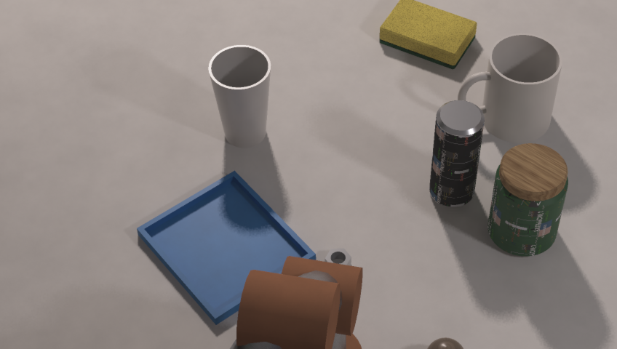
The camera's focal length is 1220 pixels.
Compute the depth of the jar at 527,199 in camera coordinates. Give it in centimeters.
Looks like 130 cm.

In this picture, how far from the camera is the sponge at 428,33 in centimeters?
Depth: 157 cm.

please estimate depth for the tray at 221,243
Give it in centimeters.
Its depth is about 139 cm.

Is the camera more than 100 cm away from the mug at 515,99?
yes

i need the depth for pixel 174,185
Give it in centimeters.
Around 145 cm.

